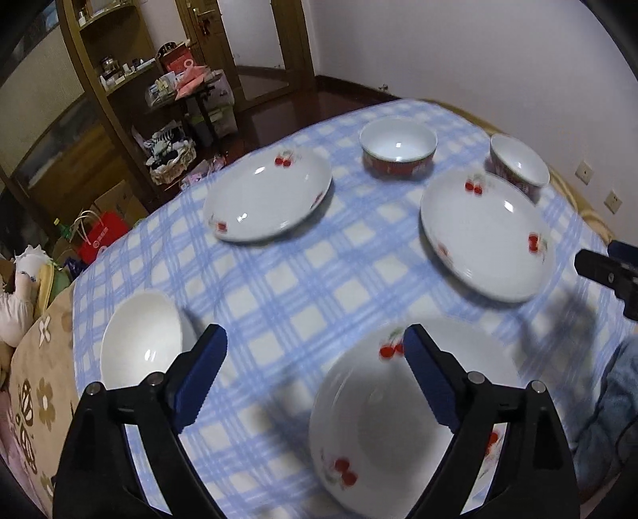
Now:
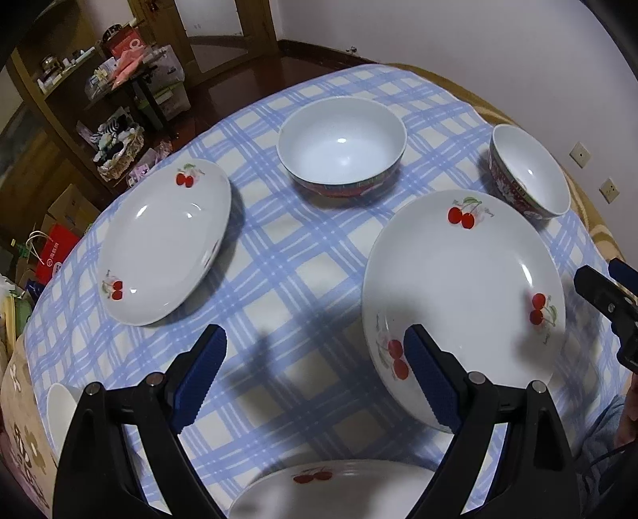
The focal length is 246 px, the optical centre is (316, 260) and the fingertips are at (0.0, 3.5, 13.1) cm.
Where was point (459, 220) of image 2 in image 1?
[472, 190]
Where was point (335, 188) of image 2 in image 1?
[397, 165]
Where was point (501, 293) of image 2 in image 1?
[505, 234]
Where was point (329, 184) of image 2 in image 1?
[394, 162]
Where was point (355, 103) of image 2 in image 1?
[405, 122]
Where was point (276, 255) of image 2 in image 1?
[361, 203]
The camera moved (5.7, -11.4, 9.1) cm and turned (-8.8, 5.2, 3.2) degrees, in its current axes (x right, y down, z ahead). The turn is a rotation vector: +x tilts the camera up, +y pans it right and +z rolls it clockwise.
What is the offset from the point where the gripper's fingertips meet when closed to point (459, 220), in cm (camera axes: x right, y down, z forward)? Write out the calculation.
In image 1: (472, 190)
Lens distortion: too large to triangulate
Depth ≈ 18.5 cm
Right of the camera ≈ 12.4 cm
Down from the camera ≈ -3.4 cm
Offset = (right, down, depth) − fingertips = (12.4, -3.4, 18.5) − (0.0, 3.5, 13.1) = (12.4, -6.9, 5.4) cm
Between the fingers? no
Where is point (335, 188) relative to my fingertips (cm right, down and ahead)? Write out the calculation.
In image 1: (397, 165)
Lens distortion: too large to triangulate
Depth ≈ 17.4 cm
Right of the camera = (x − centre x) × depth ÷ focal length = (335 − 316) × 17.4 ÷ 246 = 1.3 cm
Down from the camera = (y − centre y) × depth ÷ focal length = (188 − 260) × 17.4 ÷ 246 = -5.1 cm
Offset = (right, down, depth) − fingertips = (1.3, -5.1, 17.4) − (0.0, 3.5, 13.1) = (1.3, -8.6, 4.3) cm
Between the fingers? no
